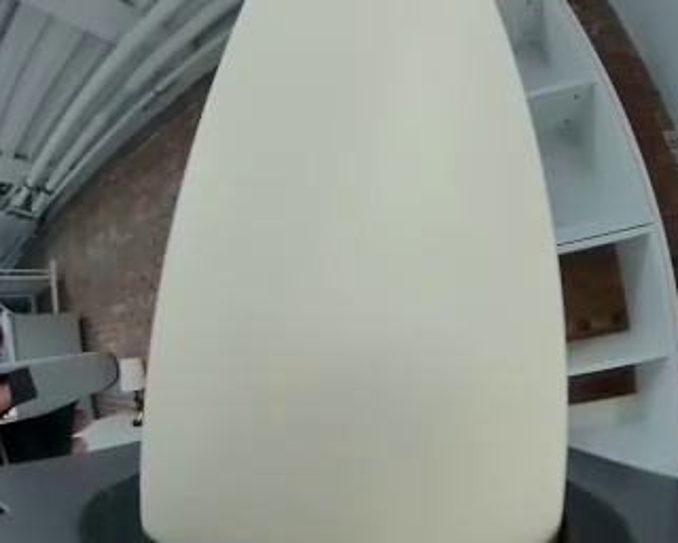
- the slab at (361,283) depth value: 63 millimetres
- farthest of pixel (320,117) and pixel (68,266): pixel (68,266)
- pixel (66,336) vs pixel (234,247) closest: pixel (234,247)
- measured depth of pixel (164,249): 1611 millimetres
